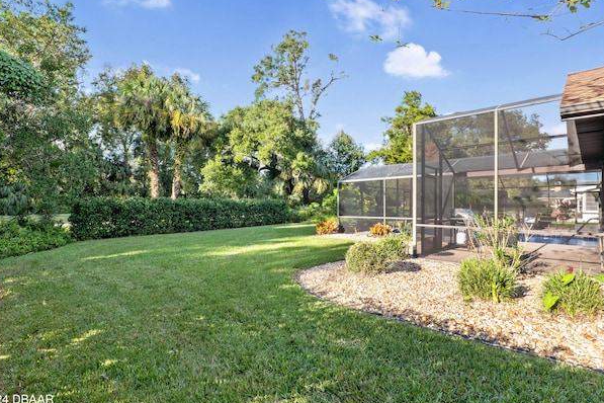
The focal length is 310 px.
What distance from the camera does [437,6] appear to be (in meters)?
2.80

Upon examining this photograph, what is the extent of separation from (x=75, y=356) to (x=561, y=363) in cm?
402

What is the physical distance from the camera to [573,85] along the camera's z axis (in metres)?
4.22

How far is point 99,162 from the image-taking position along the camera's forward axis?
18.8 meters

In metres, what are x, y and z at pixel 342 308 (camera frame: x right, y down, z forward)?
(0.50, 1.33, 3.83)

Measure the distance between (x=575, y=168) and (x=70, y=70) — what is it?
1534 cm

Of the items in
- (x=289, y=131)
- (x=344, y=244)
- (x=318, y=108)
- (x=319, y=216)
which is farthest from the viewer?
(x=318, y=108)

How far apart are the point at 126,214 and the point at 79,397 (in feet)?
36.7

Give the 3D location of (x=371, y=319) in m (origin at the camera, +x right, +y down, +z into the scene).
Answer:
(0.78, 1.32, 3.44)

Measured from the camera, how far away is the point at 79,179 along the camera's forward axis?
33.0 feet

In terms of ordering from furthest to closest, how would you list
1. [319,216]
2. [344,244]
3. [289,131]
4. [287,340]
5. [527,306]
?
[289,131]
[319,216]
[344,244]
[527,306]
[287,340]

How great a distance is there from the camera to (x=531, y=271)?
5.21 meters

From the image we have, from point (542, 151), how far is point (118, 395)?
7994mm

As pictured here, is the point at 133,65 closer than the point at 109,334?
No

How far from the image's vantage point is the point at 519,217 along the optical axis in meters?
5.96

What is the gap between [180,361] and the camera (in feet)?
8.24

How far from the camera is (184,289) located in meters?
4.60

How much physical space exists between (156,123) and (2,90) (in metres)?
6.86

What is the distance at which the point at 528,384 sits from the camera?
2.17 metres

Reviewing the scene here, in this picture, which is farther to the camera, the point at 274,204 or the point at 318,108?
the point at 318,108

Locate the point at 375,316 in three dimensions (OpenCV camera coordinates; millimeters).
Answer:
(851, 1327, 3563)

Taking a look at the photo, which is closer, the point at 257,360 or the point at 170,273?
the point at 257,360

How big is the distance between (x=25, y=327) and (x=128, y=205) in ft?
31.7
